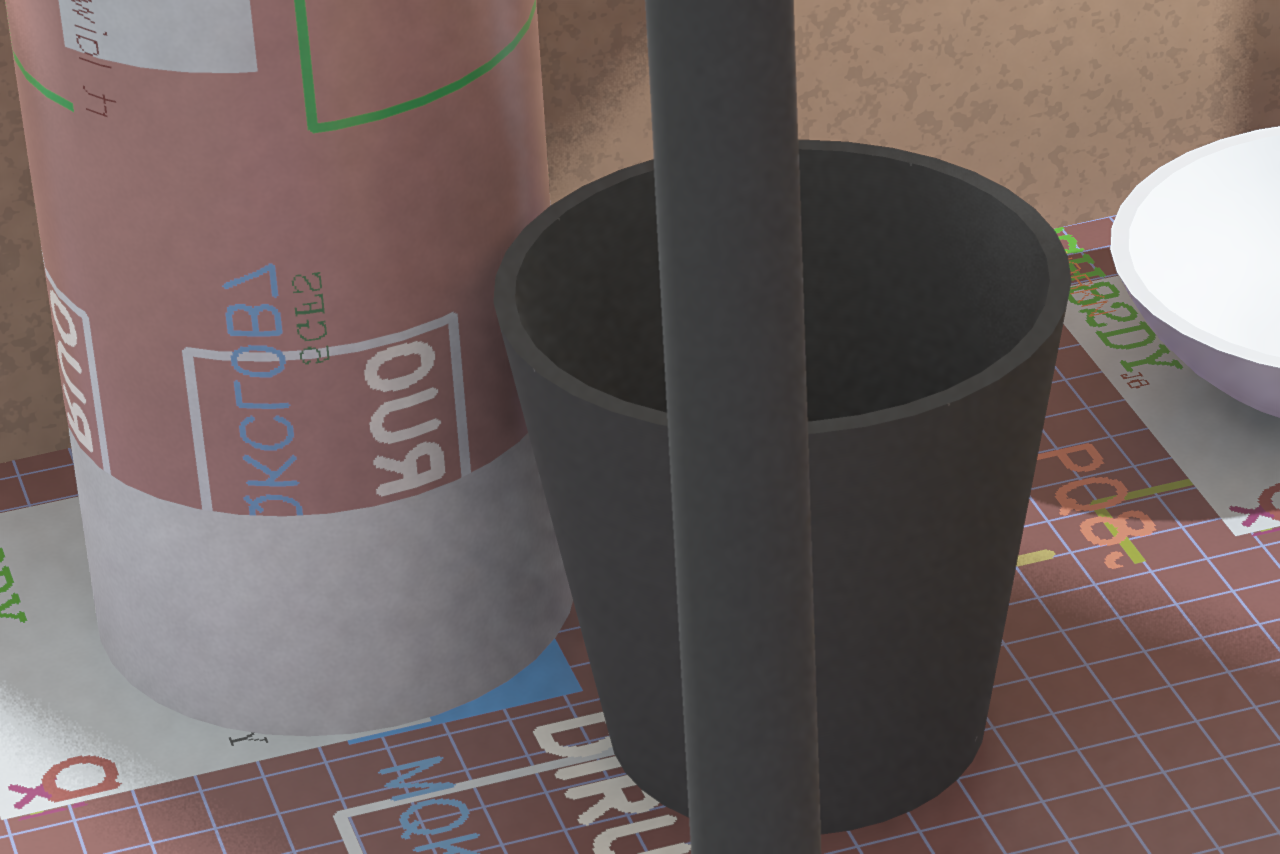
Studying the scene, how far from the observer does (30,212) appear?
2.191 feet

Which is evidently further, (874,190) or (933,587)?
(874,190)

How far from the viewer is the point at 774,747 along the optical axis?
1.293 ft

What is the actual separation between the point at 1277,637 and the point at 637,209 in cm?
11.9

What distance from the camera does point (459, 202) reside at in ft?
1.92

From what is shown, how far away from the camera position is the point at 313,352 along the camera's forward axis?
0.58 meters

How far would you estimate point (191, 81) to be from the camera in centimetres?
56.2

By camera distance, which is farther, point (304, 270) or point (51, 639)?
point (51, 639)

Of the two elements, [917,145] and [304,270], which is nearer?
[304,270]

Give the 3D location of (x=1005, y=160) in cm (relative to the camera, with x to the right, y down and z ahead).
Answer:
(6.4, -4.7, 72.7)

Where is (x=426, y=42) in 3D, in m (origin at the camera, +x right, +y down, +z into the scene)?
(-0.029, -0.053, 0.568)

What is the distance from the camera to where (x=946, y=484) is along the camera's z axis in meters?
0.56

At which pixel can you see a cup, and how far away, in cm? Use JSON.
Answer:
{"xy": [880, 481], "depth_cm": 55.2}

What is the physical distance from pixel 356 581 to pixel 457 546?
16mm

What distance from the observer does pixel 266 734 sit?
2.041 ft

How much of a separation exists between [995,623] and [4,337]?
0.18 meters

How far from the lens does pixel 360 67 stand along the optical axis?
1.849 feet

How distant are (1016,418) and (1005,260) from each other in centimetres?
3.9
